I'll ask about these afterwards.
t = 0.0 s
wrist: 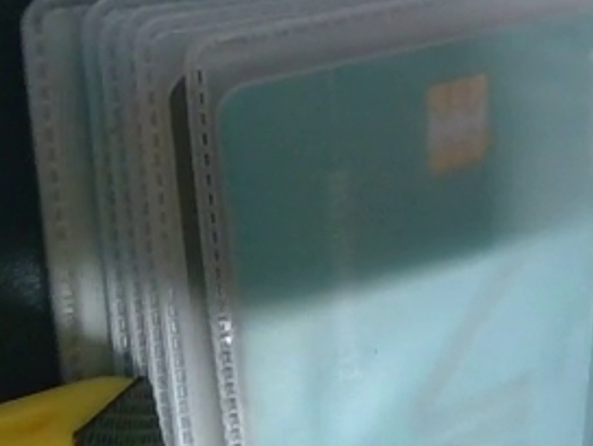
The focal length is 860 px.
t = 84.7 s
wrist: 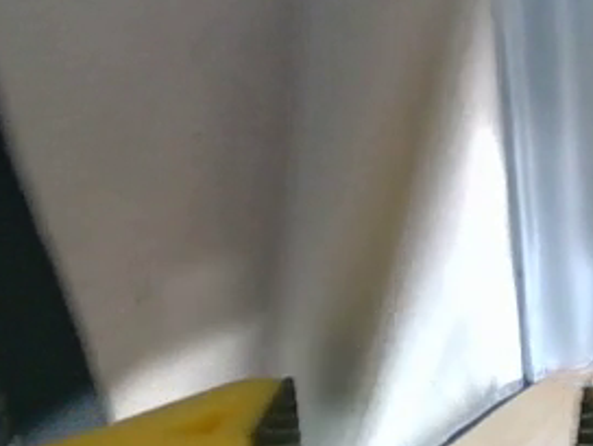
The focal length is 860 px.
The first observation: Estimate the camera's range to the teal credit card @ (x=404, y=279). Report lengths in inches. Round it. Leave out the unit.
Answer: 4
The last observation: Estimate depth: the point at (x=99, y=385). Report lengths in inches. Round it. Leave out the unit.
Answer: 4
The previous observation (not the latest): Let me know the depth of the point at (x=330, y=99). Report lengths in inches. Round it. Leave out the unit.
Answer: 3
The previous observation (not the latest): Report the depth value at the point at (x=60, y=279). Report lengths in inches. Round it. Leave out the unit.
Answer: 4
